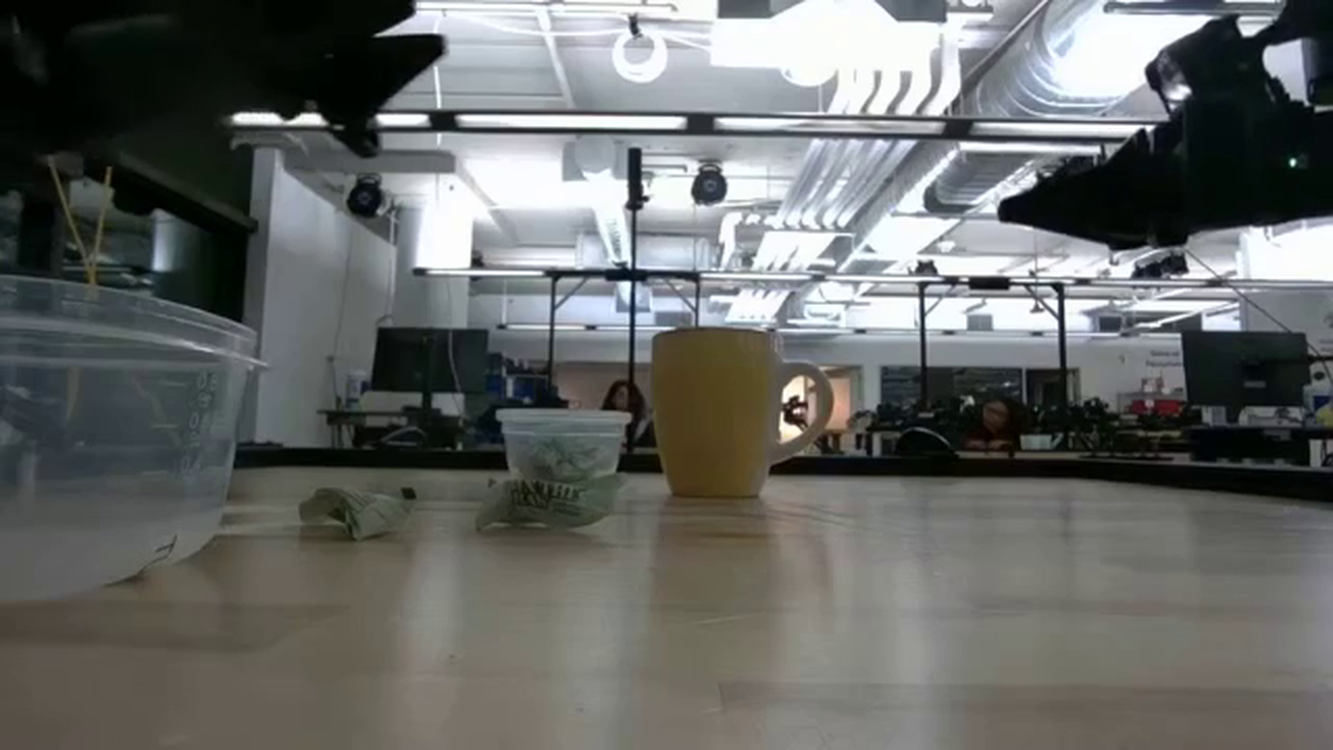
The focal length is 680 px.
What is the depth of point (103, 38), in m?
0.365
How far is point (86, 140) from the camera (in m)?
0.385
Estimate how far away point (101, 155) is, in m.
0.394
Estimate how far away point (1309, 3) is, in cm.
37.2
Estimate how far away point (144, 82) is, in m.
0.369
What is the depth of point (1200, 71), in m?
0.371
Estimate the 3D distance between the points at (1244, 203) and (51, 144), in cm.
64.8
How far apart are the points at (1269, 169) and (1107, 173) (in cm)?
7.3
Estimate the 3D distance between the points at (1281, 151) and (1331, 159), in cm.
2.1
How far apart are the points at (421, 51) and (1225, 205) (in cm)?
42.9
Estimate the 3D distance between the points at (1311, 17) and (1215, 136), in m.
0.143
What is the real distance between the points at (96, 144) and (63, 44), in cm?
5.2
